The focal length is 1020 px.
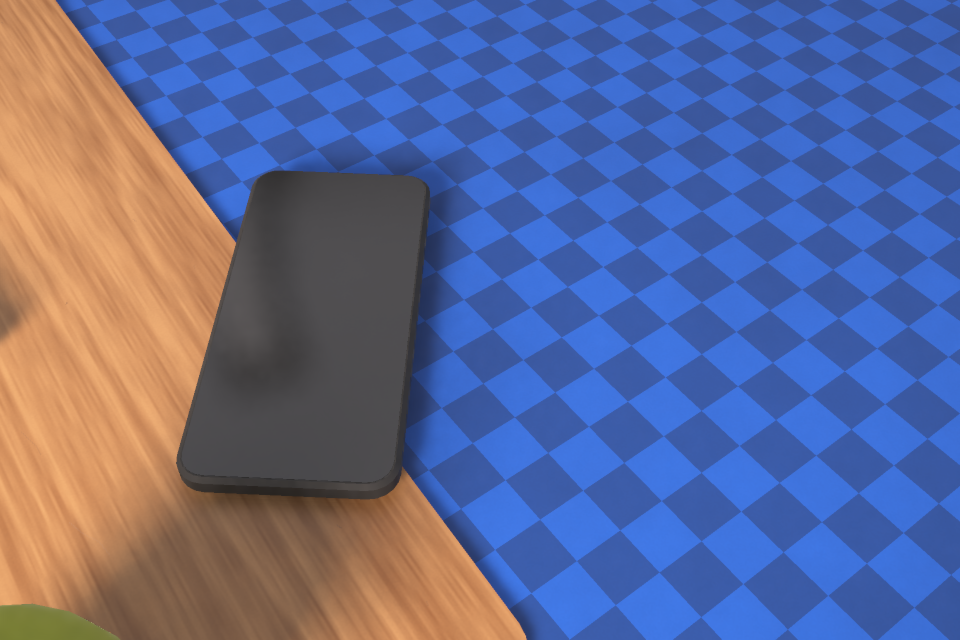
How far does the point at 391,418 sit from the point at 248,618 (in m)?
0.07

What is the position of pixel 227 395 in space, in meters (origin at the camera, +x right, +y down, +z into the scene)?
(-0.082, 0.025, 0.332)

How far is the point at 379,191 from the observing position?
398 millimetres

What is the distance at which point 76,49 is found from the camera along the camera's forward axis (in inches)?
18.48

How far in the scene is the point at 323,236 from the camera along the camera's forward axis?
38.1 centimetres

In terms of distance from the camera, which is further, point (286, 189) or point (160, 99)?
point (160, 99)

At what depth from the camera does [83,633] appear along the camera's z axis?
0.23 metres

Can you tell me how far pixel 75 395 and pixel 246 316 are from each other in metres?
0.06

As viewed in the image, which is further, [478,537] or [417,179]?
[417,179]

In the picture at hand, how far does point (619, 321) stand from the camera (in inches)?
14.57

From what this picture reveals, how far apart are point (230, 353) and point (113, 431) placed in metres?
0.04

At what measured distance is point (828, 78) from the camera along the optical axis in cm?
46.9

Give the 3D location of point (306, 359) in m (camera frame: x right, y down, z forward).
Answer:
(-0.058, 0.013, 0.343)

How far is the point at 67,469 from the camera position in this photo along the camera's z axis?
32.3 cm

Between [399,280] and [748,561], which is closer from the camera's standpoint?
[748,561]

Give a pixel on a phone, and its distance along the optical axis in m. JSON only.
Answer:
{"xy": [312, 341], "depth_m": 0.348}

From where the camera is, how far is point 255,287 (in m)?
0.36

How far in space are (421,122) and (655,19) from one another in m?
0.14
